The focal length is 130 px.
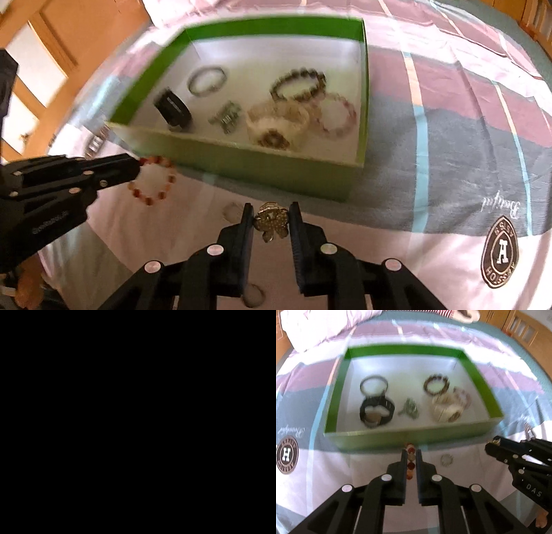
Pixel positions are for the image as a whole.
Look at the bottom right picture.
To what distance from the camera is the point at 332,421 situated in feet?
0.52

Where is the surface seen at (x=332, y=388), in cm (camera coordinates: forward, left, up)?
(16.2, 12.4, 5.2)

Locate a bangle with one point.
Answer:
[374,385]

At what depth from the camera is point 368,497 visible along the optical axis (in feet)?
0.20

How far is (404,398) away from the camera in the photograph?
0.857 ft

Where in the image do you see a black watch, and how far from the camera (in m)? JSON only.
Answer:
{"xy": [377, 412], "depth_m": 0.234}

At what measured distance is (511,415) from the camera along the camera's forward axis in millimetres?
289

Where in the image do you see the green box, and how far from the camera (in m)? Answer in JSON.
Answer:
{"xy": [410, 436], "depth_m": 0.171}

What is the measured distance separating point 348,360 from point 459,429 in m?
0.26

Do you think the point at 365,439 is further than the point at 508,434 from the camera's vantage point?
No

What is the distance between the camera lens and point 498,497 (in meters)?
0.18

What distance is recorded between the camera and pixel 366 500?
58 millimetres

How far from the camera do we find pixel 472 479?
0.653 feet

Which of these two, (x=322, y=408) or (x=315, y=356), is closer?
(x=322, y=408)

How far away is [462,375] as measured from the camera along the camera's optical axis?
29.8 centimetres

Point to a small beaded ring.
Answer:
[447,460]

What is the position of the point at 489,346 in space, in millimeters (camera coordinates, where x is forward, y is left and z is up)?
(511, -407, 403)

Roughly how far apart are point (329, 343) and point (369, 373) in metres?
0.30

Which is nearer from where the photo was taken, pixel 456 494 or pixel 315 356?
pixel 456 494

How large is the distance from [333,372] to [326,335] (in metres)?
0.27

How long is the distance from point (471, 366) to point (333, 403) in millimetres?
290

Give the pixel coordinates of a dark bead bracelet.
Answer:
(436,384)
